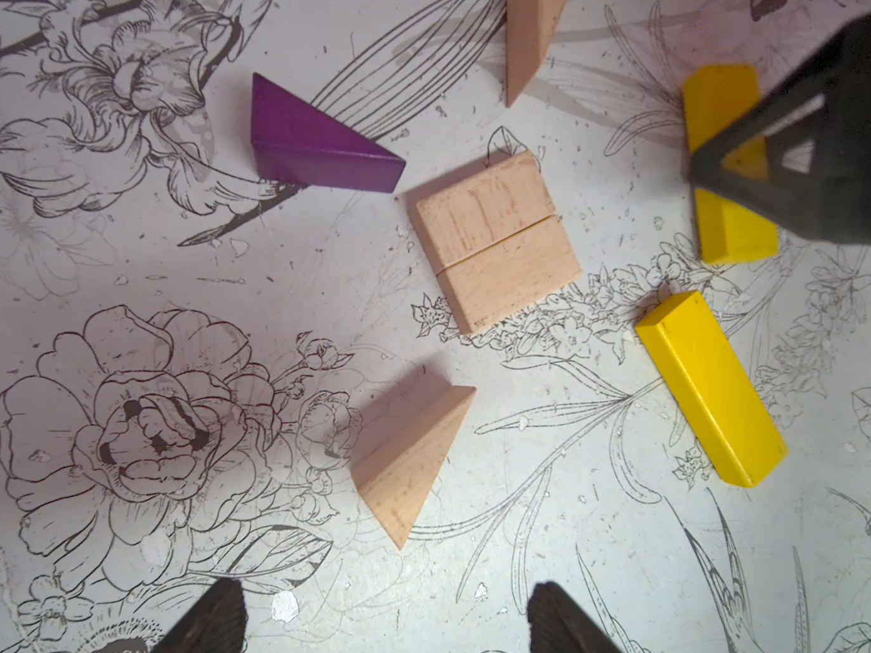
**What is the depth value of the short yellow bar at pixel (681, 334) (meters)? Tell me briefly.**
The camera sees the short yellow bar at pixel (681, 334) at a depth of 0.202 meters.

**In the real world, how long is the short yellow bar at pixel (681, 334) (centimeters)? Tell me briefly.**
Lengthwise, the short yellow bar at pixel (681, 334) comes in at around 9.5 centimeters.

